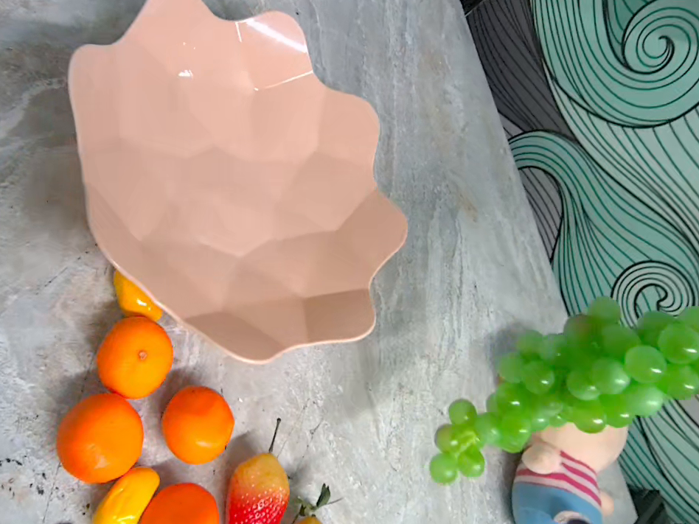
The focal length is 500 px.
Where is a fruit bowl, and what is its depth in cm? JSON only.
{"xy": [240, 214], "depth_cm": 38.3}
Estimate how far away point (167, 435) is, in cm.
28.9
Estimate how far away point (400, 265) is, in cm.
48.6
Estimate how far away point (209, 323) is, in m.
0.296
